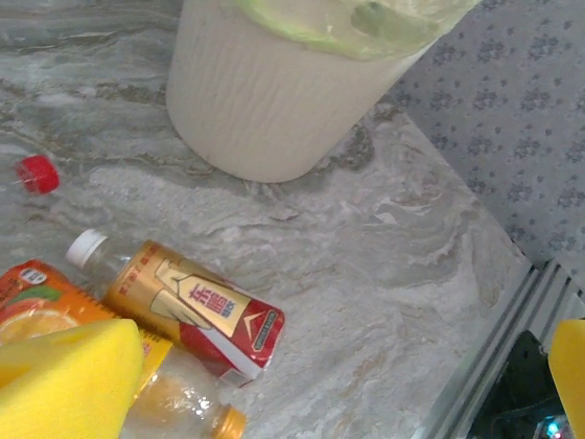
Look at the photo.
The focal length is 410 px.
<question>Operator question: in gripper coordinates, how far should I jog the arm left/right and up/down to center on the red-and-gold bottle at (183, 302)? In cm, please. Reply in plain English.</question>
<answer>The in-plane displacement from the gripper axis to the red-and-gold bottle at (183, 302) amounts to 12.6 centimeters to the left and 14.6 centimeters down.</answer>
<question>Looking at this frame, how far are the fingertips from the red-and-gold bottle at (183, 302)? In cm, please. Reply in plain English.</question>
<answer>Right now, the red-and-gold bottle at (183, 302) is 26.4 centimeters from the gripper tips.</answer>
